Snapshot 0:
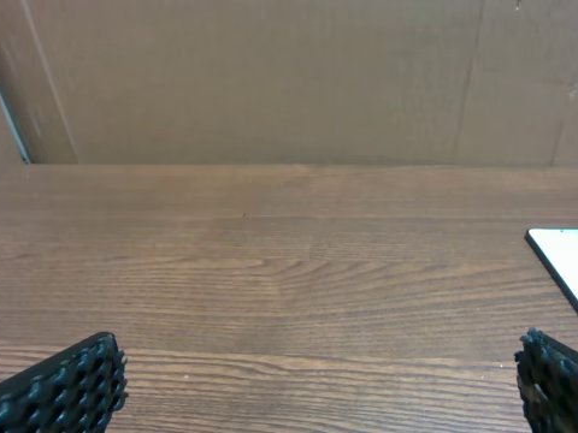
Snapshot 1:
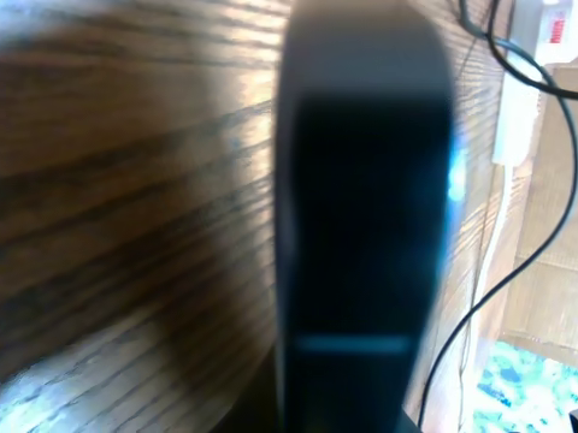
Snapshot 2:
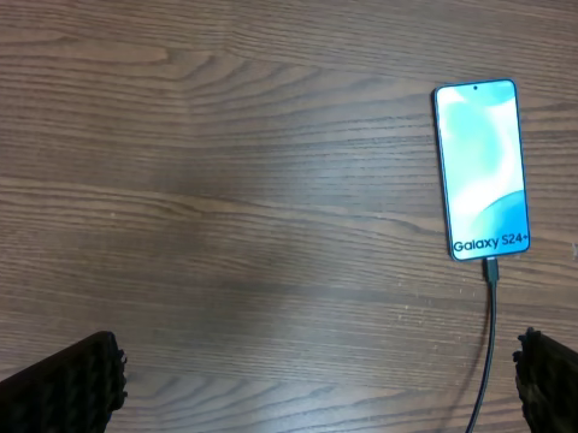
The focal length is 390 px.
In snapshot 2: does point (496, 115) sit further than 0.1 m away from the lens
yep

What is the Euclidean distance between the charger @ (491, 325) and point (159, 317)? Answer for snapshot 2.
0.303 m

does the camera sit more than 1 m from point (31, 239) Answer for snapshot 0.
nope

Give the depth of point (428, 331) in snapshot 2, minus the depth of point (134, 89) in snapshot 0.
-0.262 m

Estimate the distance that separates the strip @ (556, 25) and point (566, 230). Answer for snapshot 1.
0.563 m

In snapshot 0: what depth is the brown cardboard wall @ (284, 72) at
0.565 m

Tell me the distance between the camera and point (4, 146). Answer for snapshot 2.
0.340 m

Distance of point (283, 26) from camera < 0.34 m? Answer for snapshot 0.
nope

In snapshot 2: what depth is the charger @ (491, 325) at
0.353 m

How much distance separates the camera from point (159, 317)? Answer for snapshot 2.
0.351 m

